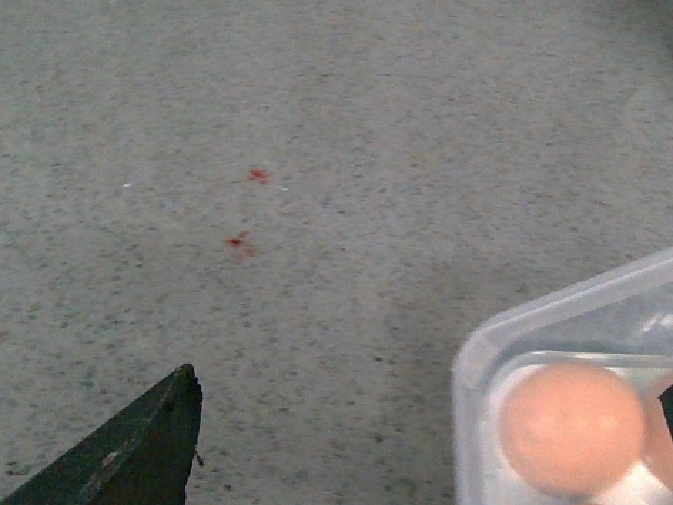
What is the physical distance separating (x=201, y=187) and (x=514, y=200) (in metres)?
0.16

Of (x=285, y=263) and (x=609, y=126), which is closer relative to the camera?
(x=285, y=263)

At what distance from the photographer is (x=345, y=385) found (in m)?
0.23

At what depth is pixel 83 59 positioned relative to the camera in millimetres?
372

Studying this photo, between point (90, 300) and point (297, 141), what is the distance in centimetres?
13.7

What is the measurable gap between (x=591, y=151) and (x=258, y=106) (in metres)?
0.20

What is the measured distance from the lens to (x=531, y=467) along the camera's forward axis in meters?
0.17

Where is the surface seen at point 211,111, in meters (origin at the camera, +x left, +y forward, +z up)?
(0.072, 0.340, 0.082)

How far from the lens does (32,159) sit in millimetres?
316

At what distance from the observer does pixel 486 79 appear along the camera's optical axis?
1.189ft

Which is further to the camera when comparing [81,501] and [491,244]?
[491,244]

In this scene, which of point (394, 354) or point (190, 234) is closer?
point (394, 354)

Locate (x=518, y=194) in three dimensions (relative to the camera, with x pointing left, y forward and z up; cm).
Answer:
(-9.8, 29.9, 3.1)

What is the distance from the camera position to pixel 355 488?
0.21m

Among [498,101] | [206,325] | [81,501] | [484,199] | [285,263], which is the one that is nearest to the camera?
[81,501]

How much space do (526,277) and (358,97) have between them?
0.16m

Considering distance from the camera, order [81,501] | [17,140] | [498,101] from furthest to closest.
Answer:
[498,101], [17,140], [81,501]

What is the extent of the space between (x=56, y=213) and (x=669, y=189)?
0.32 meters

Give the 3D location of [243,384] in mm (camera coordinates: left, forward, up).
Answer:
(38, 233, -54)

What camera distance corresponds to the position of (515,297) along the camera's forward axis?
0.26m

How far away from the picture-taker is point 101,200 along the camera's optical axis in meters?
0.30

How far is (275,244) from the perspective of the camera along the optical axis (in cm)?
27.8

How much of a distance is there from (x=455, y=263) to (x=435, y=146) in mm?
84
